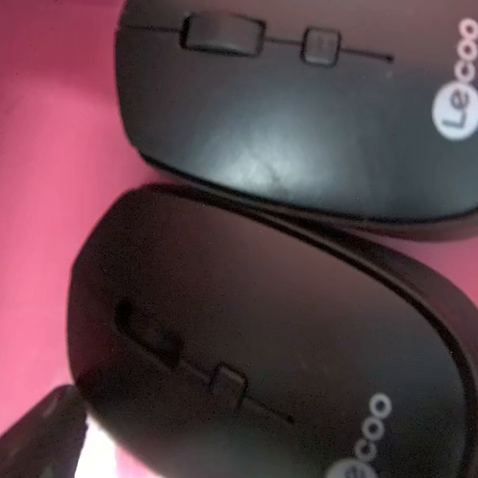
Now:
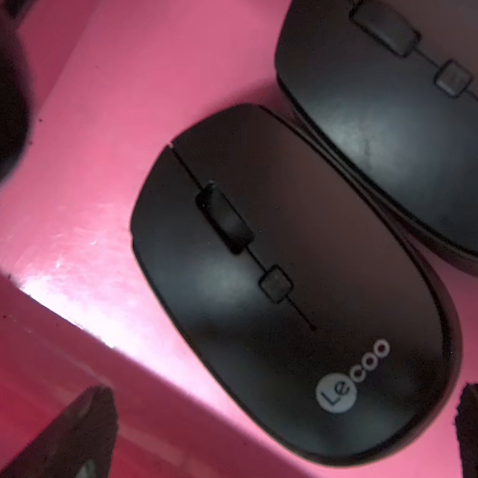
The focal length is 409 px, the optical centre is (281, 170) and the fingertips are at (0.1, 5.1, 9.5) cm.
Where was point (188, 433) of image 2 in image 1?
out of view
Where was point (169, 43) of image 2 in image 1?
[49, 182]
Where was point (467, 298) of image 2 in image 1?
[466, 271]
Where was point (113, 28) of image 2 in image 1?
out of view
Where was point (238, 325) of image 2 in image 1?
[214, 450]
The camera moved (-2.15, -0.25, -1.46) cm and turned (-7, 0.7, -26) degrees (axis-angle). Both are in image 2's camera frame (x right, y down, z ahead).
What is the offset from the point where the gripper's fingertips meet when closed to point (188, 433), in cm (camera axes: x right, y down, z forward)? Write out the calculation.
Match in image 1: out of view, so can't triangulate
Estimated depth: about 12.5 cm
Right of the camera: about -2.8 cm
Down from the camera: about 7.5 cm
Offset = (right, down, depth) - fingertips = (-2.8, 7.5, 12.5) - (0.1, 5.1, 9.5) = (-2.9, 2.4, 3.0) cm
Would the fingertips close on that exact spot? no
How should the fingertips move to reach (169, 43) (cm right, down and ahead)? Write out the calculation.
Match in image 1: (49, 182)
Lens distortion: small
Without the rotation = (49, 182) rotated by (7, -0.7, 26) degrees = (68, 26)
Disparity in x = 68 - 169 = -101 px
Pixels from centre = 68 - 281 = -213 px
Depth = (focal length * move right - pixels from centre * move ahead) / disparity = (409 * (-2.15) - (-213) * (-1.46)) / (-101) = (-879.35 - 310.98) / (-101) = -1190.33 / (-101) = 11.8 cm
Right of the camera: about -3.2 cm
Down from the camera: about -3.4 cm
Offset = (right, down, depth) - fingertips = (-3.2, -3.4, 11.8) - (0.1, 5.1, 9.5) = (-3.3, -8.5, 2.3) cm
Would the fingertips close on that exact spot? no
